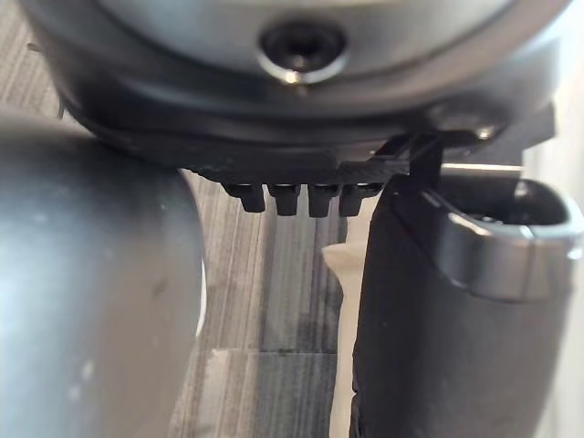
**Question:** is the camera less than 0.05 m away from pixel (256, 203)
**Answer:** no

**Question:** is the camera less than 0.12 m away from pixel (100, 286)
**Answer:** yes

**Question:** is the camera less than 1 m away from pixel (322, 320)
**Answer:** yes

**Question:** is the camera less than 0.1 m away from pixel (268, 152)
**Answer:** yes

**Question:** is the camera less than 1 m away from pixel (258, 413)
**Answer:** yes

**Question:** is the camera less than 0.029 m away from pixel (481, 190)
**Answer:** no

